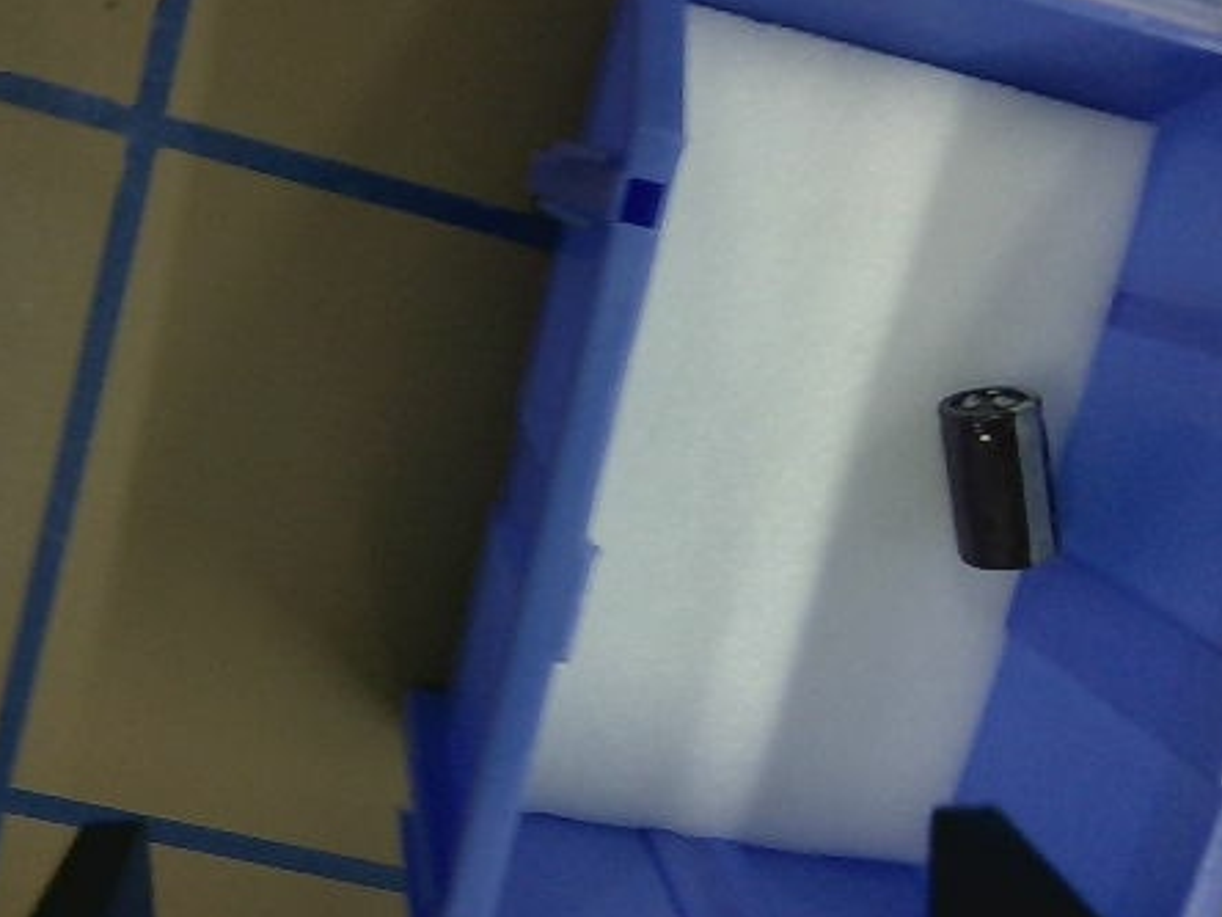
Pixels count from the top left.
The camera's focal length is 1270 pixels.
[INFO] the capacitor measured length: 0.06 m.
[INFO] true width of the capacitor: 0.03 m.
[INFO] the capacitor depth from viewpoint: 0.42 m.
